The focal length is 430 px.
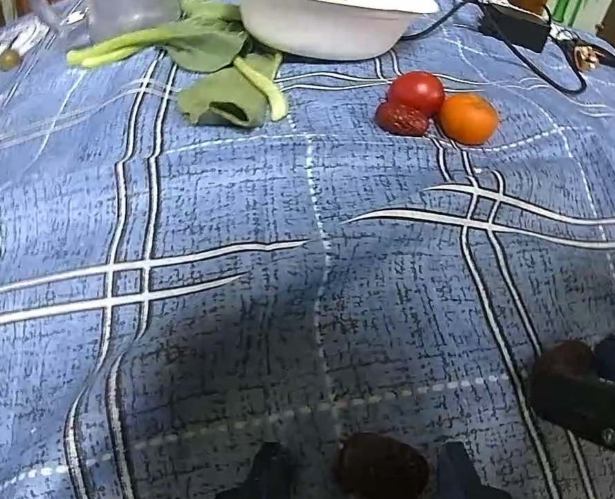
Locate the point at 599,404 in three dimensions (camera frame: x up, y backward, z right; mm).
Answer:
(-41, -93, 82)

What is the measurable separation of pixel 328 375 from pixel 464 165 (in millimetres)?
136

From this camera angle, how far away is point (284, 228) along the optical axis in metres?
0.18

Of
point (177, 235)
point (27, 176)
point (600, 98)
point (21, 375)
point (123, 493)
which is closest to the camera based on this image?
point (123, 493)

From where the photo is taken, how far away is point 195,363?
0.12 metres

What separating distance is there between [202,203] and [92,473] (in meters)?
0.12

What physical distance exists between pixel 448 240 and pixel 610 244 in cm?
9.8

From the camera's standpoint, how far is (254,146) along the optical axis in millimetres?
198

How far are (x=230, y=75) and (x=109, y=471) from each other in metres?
0.23

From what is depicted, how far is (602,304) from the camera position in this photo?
158mm

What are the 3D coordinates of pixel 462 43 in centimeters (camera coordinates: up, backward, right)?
(19.6, -33.8, 13.1)

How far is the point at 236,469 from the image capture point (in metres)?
0.11

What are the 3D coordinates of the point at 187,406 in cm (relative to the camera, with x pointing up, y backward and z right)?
(-4.8, -12.3, -3.9)

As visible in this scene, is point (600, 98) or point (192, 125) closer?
point (192, 125)

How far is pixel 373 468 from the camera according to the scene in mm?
105

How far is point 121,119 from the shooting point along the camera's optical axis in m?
0.22

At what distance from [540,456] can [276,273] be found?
0.11m

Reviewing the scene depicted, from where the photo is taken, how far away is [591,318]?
0.15 m

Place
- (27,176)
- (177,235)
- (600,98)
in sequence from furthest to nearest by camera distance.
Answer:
(600,98)
(27,176)
(177,235)

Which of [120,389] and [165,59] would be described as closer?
[120,389]

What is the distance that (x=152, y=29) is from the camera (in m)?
0.28

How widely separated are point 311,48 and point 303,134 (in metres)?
0.09

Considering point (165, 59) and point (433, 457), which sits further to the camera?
point (165, 59)
